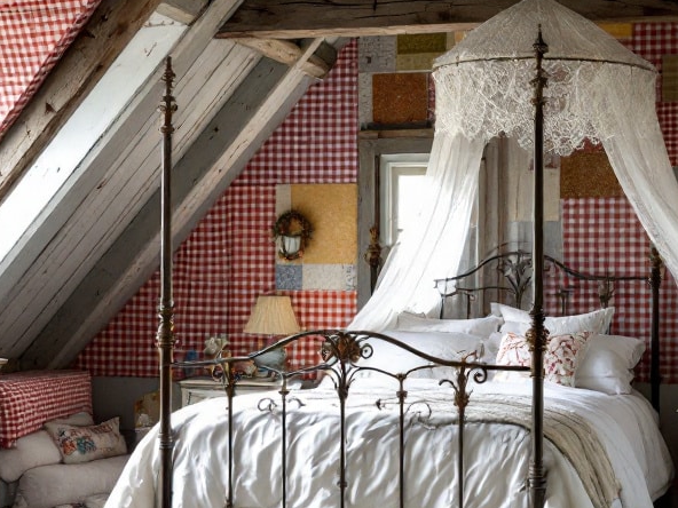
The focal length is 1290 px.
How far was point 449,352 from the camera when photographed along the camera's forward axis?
6.43m

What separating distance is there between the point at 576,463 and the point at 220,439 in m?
1.37

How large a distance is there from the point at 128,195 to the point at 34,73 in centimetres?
159

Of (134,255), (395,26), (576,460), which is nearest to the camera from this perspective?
(576,460)

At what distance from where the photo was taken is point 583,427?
506 cm

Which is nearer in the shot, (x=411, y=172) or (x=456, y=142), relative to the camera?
(x=456, y=142)

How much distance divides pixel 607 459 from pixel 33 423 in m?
3.34

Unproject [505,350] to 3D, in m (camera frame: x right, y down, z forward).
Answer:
(0.82, 0.48, 6.33)

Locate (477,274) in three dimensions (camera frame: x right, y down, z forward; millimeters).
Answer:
(773, 112, 7196)

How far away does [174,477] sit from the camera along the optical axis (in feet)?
16.5

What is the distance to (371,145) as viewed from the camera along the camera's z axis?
7.49 meters

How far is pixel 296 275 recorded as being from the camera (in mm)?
7698

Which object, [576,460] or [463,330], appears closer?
[576,460]

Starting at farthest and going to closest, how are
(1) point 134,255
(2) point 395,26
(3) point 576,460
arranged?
(1) point 134,255
(2) point 395,26
(3) point 576,460

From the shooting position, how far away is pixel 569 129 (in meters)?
5.75

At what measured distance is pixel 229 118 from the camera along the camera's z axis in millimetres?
6923

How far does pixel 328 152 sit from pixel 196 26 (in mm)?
1920

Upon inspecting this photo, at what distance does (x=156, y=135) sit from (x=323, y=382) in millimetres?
1521

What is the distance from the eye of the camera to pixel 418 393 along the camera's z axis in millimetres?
5713

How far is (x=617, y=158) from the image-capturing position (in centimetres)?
595

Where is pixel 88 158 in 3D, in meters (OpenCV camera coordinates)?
(-1.16, -0.44, 5.95)

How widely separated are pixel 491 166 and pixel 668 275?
44.6 inches

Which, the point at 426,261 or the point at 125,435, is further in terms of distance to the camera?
the point at 125,435
